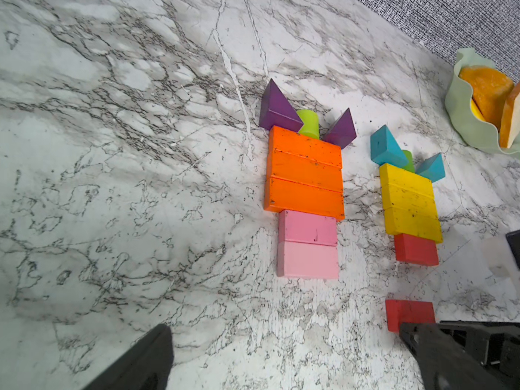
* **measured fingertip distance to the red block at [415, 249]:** 25.9 cm
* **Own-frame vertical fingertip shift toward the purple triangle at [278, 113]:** up
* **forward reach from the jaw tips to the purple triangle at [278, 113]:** 20.3 cm
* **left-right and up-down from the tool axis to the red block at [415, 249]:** right: 15.2 cm; down: 10.5 cm
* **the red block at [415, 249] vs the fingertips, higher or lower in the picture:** higher
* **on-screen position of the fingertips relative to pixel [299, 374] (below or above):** above
